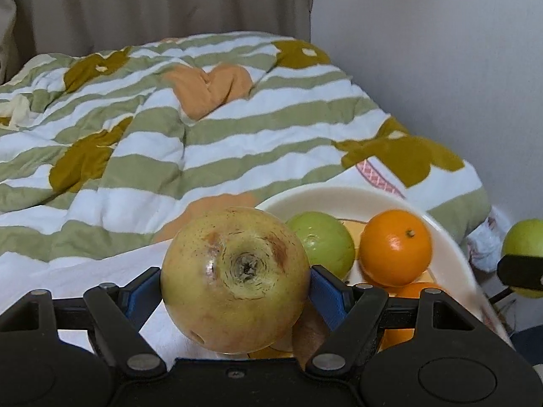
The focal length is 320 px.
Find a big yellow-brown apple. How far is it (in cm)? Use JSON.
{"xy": [235, 268], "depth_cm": 11.7}
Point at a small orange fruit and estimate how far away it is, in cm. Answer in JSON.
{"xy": [396, 244], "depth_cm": 19.4}
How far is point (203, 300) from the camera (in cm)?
11.5
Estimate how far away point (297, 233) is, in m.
0.198
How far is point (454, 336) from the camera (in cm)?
6.1
